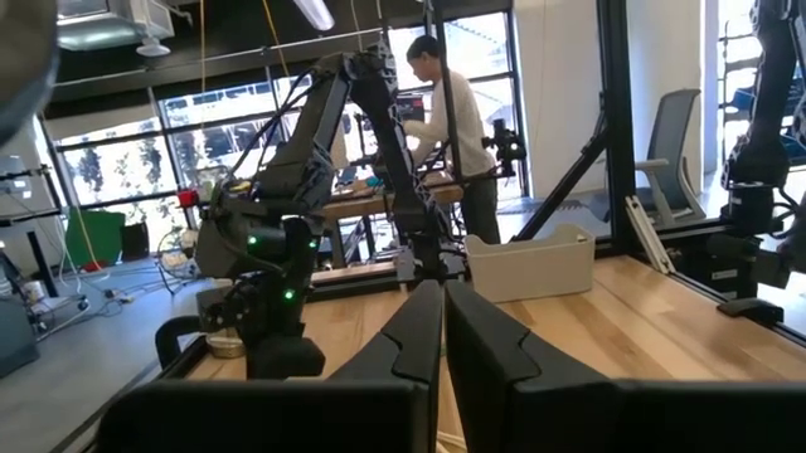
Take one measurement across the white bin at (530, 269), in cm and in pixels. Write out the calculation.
Actual span ≈ 18.3 cm
Edges: (471, 271), (593, 255)
Apparent span = sqrt((593 - 471)^2 + (271 - 255)^2) = 123 px
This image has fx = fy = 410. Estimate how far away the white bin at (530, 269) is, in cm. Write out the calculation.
Depth = focal length * actual span / apparent span = 410 * 18.3 / 123 = 61.0 cm
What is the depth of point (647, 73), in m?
3.254
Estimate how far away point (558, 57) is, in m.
3.632
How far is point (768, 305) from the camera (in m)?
0.485
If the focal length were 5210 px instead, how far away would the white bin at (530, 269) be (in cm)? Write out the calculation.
Depth = focal length * actual span / apparent span = 5210 * 18.3 / 123 = 775.1 cm
